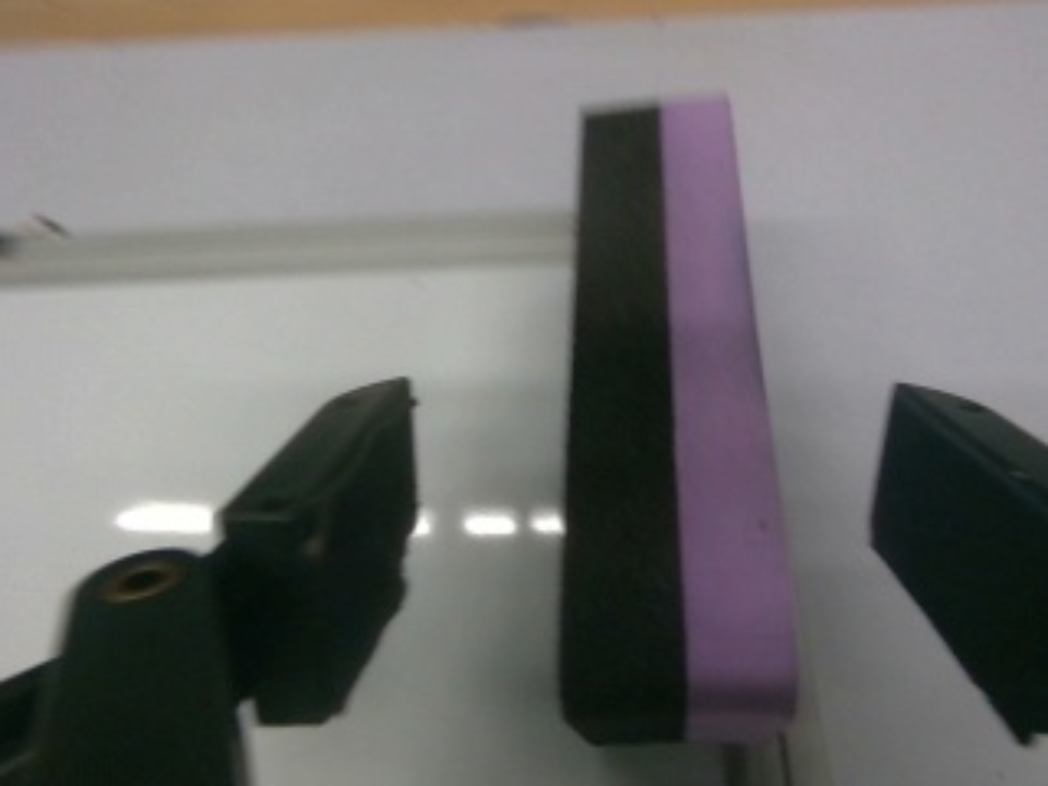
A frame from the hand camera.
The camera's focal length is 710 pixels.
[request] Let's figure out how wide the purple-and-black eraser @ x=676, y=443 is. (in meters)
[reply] 0.028 meters
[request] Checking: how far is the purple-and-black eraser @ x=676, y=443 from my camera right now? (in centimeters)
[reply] 9.7 centimeters
